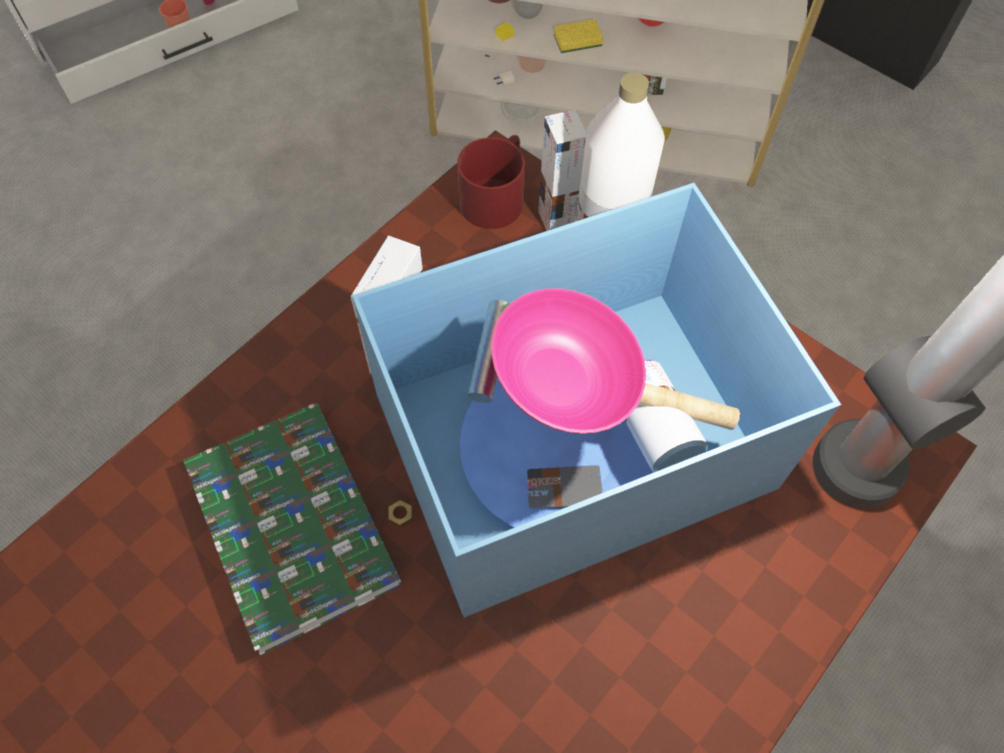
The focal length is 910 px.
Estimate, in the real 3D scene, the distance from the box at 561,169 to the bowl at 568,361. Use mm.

294 mm

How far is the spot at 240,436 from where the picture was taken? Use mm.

1075 mm

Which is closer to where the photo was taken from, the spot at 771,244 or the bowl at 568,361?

the bowl at 568,361

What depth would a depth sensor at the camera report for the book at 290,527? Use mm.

1021 mm

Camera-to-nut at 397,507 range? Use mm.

1049 mm

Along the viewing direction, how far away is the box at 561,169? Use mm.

1132 mm

